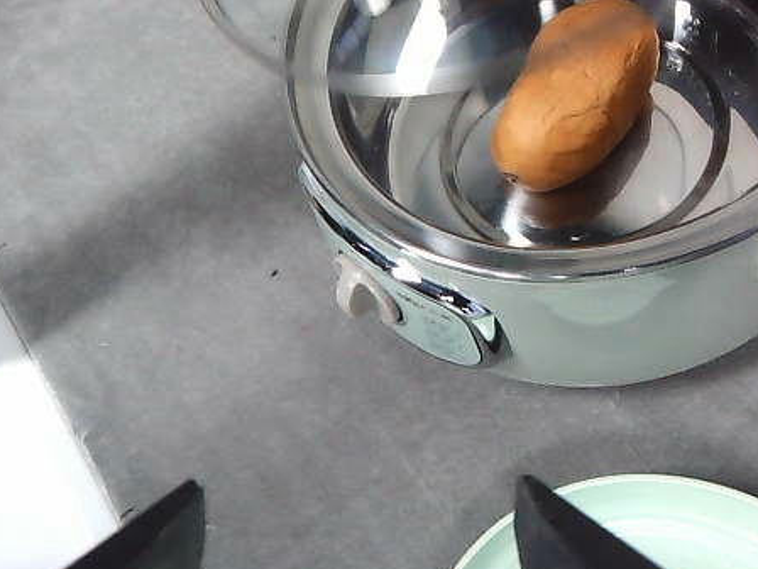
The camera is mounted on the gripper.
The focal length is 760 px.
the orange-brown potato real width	54mm.
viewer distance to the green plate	324mm.
